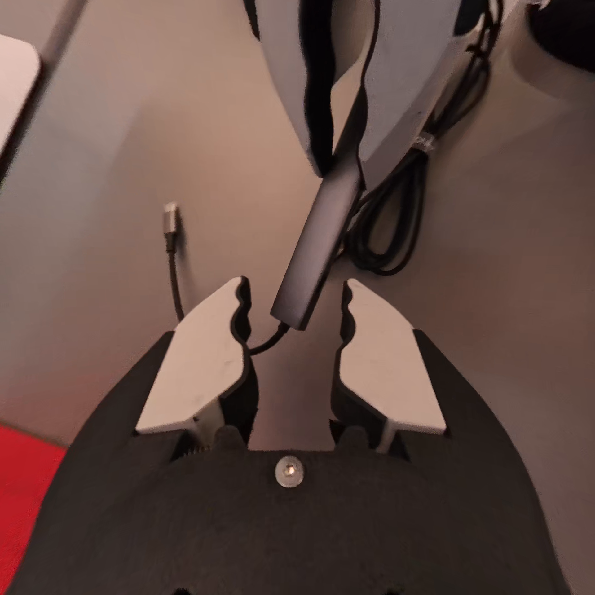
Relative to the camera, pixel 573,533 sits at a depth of 16.2 cm.
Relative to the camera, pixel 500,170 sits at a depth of 18.7 cm.
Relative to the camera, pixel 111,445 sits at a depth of 5.8 cm.
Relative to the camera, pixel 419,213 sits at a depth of 18.3 cm.
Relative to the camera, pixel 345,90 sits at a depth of 20.6 cm.
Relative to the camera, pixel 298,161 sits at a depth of 20.5 cm.
